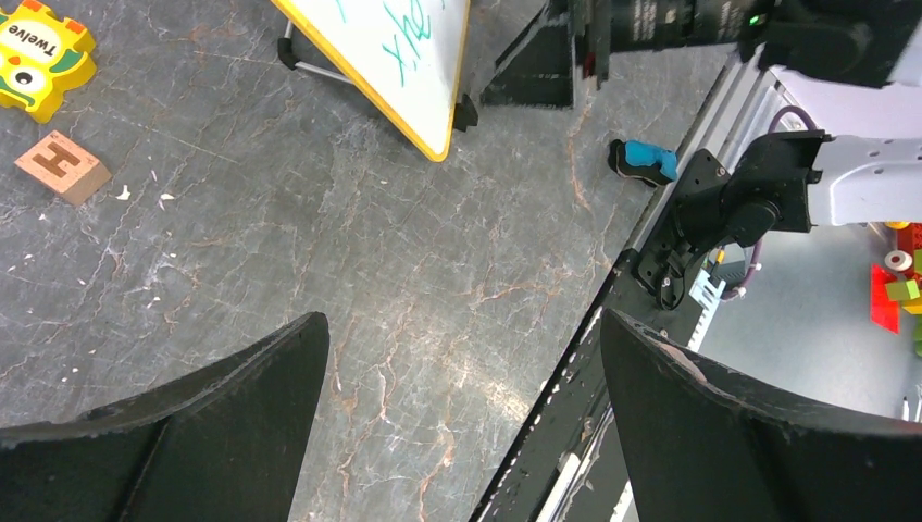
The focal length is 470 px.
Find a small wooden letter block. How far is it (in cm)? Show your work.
Position in the image: (59, 163)
Edges: (50, 187), (79, 147)
Size in the image = √((79 - 50)² + (187 - 147)²) = 49 px
Real size ≈ 3.0 cm
Depth = focal length · real size / size in the image = 470 · 3.0 / 49 = 28.8 cm
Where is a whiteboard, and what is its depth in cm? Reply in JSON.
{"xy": [391, 40], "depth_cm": 32.0}
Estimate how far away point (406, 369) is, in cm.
37.5
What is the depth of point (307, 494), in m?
0.331
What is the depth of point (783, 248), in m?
0.587
